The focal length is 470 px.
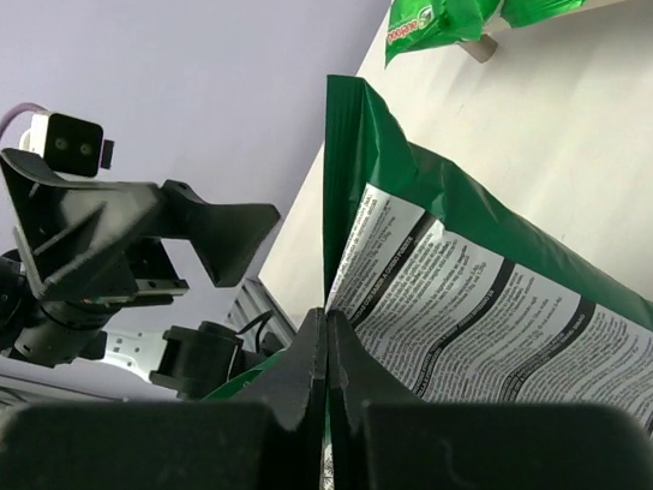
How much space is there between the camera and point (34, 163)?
0.917 feet

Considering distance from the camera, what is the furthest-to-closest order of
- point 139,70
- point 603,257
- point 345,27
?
point 345,27
point 139,70
point 603,257

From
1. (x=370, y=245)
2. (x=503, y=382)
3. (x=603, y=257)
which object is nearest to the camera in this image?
(x=370, y=245)

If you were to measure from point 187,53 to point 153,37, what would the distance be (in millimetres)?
53

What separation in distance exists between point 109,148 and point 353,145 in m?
0.294

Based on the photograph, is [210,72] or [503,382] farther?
[210,72]

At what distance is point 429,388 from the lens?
0.159m

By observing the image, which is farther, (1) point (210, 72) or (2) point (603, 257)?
(1) point (210, 72)

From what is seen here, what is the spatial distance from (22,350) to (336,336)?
0.325m

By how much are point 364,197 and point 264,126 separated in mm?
699

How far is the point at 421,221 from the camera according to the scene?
14.0 cm

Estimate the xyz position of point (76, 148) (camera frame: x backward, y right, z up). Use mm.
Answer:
(-347, -184, 71)

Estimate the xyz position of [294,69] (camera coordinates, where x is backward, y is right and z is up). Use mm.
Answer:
(-795, -53, 294)

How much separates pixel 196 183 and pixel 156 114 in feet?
0.396

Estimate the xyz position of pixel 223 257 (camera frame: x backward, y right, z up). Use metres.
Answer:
(-0.333, -0.072, -0.009)

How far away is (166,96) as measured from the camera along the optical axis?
73.4 centimetres

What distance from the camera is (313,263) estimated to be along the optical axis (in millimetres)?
653

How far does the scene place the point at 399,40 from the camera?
442 mm

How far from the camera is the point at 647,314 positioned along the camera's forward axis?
0.530 feet

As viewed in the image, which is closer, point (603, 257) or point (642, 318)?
point (642, 318)

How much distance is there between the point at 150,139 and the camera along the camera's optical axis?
74.2 cm

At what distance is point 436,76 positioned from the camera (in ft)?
1.862

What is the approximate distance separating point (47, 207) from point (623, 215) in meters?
0.349
